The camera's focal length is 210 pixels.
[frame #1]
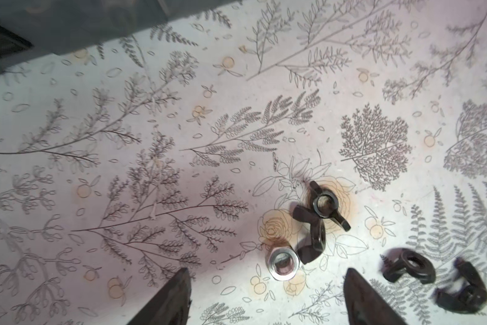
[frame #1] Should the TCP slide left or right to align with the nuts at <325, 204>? Right
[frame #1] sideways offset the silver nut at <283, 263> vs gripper 1.2 cm to the right
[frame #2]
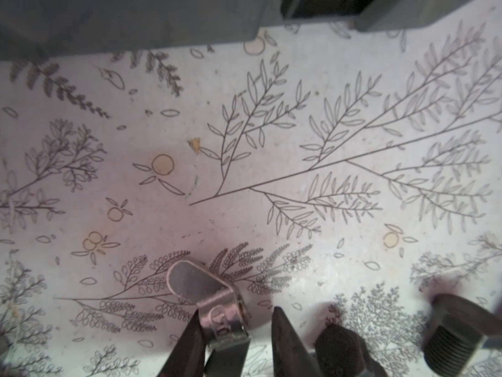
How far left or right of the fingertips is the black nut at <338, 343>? 4.5 cm to the right
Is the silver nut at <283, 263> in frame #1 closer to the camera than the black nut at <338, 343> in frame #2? Nope
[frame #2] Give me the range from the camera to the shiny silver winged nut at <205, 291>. 8.8 cm
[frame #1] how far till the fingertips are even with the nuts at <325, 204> 6.3 cm
